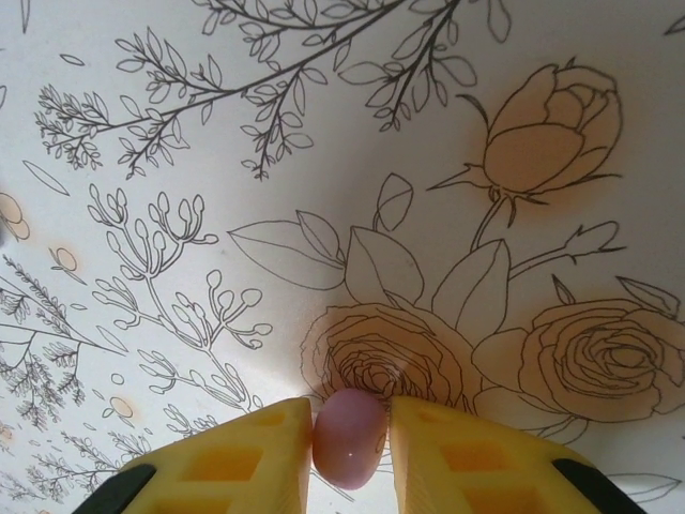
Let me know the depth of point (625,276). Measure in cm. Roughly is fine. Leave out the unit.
6
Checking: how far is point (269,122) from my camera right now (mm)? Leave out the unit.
73
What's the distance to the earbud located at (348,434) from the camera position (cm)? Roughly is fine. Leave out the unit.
8
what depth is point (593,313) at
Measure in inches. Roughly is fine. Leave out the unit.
3
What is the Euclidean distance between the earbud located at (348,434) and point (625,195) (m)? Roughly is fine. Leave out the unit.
0.06
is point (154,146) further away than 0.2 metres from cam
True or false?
False
